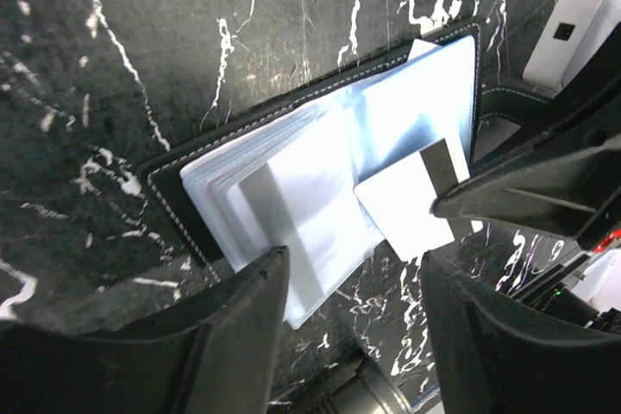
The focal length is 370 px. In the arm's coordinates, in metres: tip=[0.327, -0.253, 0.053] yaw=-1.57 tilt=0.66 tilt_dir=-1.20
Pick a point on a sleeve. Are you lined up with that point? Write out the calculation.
Sleeve: pixel (310, 197)
Going straight down, the gripper lands at: (321, 223)
Offset right in the picture ≈ -0.004 m
Offset up in the picture ≈ 0.016 m
Picture right, in the arm's axes = (cos(yaw), sin(yaw)) = (cos(-1.57), sin(-1.57)) = (0.001, -1.000)
Picture up, in the arm's axes = (-sin(yaw), cos(yaw)) = (1.000, 0.001)
Move = offset right · picture right + offset up · picture up = -0.004 · (0.001, -1.000) + 0.016 · (1.000, 0.001) = (0.016, 0.004) m
Target = tip + move = (0.327, -0.253) + (0.016, 0.004) = (0.343, -0.249) m
Length of the move = √(0.016² + 0.004²) = 0.016 m
Lined up (within 0.02 m)? 0.016 < 0.02, so yes
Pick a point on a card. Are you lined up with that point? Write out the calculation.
Card: pixel (401, 212)
Going straight down, the gripper lands at: (321, 223)
Offset right in the picture ≈ 0.047 m
Offset up in the picture ≈ -0.015 m, after correcting for the viewing angle (in raw pixels, the point is above the landing spot)
Picture right, in the arm's axes = (cos(yaw), sin(yaw)) = (cos(-1.57), sin(-1.57)) = (0.001, -1.000)
Picture up, in the arm's axes = (-sin(yaw), cos(yaw)) = (1.000, 0.001)
Move = offset right · picture right + offset up · picture up = 0.047 · (0.001, -1.000) + (-0.015) · (1.000, 0.001) = (-0.015, -0.047) m
Target = tip + move = (0.327, -0.253) + (-0.015, -0.047) = (0.312, -0.300) m
Length of the move = √((-0.015)² + (-0.047)²) = 0.049 m
Lined up (within 0.02 m)? 0.049 ≥ 0.02, so no
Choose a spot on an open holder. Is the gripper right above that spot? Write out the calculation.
Open holder: pixel (159, 185)
Going straight down, the gripper lands at: (321, 223)
Offset right in the picture ≈ -0.055 m
Offset up in the picture ≈ 0.036 m
Picture right, in the arm's axes = (cos(yaw), sin(yaw)) = (cos(-1.57), sin(-1.57)) = (0.001, -1.000)
Picture up, in the arm's axes = (-sin(yaw), cos(yaw)) = (1.000, 0.001)
Move = offset right · picture right + offset up · picture up = -0.055 · (0.001, -1.000) + 0.036 · (1.000, 0.001) = (0.036, 0.055) m
Target = tip + move = (0.327, -0.253) + (0.036, 0.055) = (0.363, -0.198) m
Length of the move = √(0.036² + 0.055²) = 0.066 m
Lined up (within 0.02 m)? 0.066 ≥ 0.02, so no
